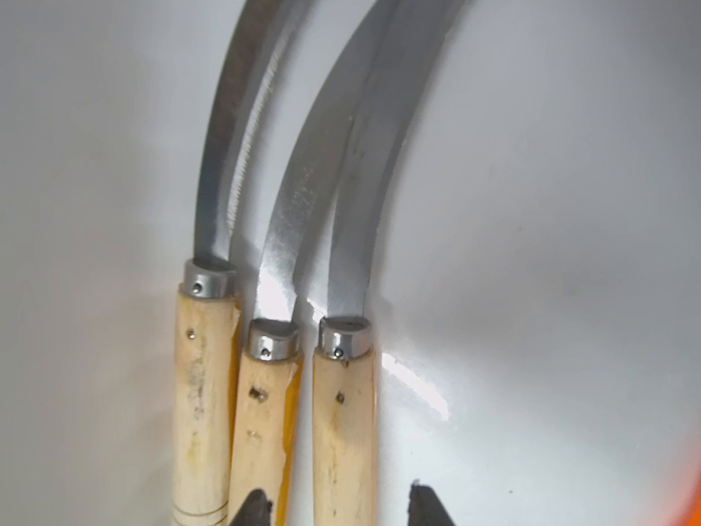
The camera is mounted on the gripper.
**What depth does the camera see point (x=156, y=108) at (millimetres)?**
108

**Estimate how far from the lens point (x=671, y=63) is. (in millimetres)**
107

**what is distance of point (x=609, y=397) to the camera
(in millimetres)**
130

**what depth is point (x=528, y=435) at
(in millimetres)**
135

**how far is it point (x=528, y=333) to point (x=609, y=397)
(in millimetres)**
32

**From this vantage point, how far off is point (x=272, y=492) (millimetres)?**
131

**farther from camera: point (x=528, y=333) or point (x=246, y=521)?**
point (x=528, y=333)

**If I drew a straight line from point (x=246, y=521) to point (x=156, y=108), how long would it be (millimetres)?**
104

